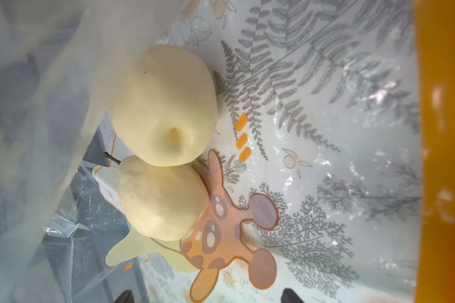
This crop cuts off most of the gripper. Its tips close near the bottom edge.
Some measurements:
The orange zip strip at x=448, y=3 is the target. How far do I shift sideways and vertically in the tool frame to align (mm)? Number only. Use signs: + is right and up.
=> +74, +103
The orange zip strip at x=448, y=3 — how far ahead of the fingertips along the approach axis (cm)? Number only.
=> 2.0
